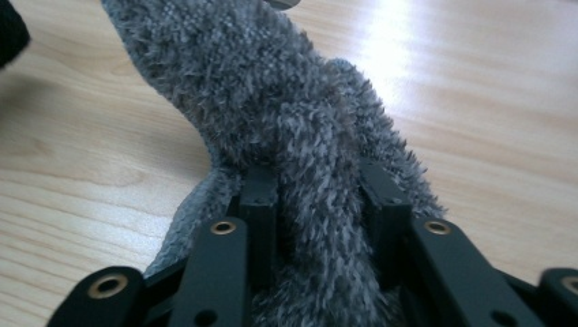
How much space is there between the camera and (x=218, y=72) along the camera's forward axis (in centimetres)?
8.4

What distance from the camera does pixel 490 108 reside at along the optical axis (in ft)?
0.514

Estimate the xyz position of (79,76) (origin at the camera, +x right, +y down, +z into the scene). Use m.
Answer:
(-0.109, -0.045, 0.153)

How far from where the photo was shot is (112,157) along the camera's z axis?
12.6 centimetres

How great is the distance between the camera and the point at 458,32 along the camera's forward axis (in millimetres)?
197

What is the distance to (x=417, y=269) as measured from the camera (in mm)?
64

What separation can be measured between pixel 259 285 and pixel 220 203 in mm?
29

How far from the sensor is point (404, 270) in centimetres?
7.1

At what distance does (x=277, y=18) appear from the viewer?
0.288ft

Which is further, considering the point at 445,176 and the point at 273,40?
the point at 445,176

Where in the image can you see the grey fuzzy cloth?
(300, 136)

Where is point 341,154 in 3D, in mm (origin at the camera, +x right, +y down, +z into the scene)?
(14, -2, 80)

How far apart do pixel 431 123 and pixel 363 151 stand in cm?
6.6

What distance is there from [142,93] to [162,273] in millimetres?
115

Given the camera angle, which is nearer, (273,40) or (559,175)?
(273,40)

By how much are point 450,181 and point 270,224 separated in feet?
0.316

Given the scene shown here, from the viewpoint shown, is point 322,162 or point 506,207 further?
point 506,207

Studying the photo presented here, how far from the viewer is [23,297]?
94mm
